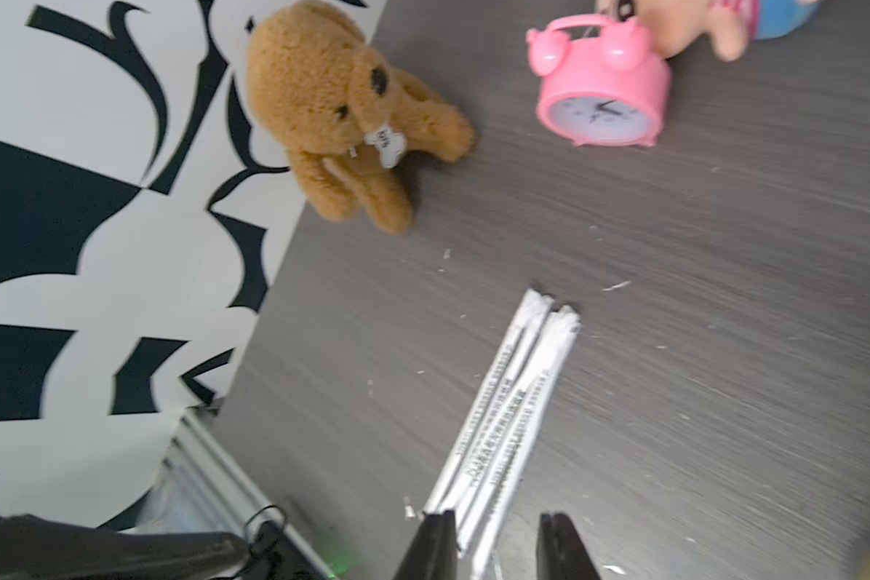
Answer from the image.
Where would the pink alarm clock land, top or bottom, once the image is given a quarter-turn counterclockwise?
Top
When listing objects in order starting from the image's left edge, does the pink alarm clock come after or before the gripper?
After
